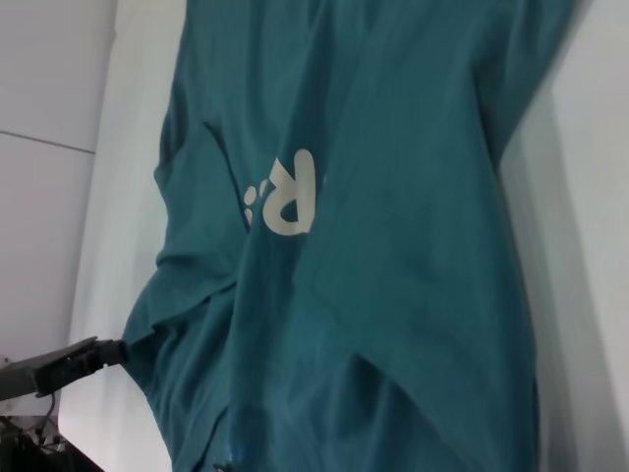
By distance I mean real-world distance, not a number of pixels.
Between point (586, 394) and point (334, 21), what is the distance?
0.250 meters

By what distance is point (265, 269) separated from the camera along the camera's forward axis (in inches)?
14.29

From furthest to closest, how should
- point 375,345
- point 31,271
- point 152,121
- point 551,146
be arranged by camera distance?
point 31,271 > point 152,121 > point 375,345 > point 551,146

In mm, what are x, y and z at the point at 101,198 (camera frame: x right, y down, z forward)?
(-308, -58, 846)

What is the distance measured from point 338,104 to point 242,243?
0.415ft

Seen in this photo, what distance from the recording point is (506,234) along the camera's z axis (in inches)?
9.27

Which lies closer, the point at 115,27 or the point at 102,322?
the point at 102,322

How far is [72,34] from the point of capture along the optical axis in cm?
93.6

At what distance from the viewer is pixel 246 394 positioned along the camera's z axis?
37.0 centimetres

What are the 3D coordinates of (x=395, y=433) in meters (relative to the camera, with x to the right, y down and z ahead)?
(0.033, 0.086, 0.264)

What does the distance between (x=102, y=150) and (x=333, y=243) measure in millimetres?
668

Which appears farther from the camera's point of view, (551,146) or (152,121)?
(152,121)

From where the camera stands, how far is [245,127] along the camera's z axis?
45.0 centimetres

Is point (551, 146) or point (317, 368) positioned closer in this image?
point (551, 146)

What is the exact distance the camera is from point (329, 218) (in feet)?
1.082

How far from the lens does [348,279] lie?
1.006ft

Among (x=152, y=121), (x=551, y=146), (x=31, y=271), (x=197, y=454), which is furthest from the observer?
(x=31, y=271)

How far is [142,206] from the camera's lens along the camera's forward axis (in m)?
0.670

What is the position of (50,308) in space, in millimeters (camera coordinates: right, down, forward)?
(-396, 102, 884)

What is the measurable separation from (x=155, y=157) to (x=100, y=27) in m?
0.431

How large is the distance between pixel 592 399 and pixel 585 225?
0.061 m

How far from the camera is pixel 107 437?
2.078ft

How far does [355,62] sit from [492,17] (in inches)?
3.93
